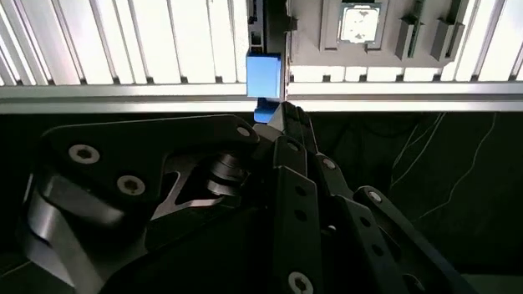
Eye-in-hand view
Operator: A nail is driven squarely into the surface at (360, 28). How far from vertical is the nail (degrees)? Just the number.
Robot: 1
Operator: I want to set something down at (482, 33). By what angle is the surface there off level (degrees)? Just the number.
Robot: 0
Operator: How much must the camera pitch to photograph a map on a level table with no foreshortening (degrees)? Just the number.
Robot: 33
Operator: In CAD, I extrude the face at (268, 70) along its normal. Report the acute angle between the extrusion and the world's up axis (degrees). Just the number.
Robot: 1
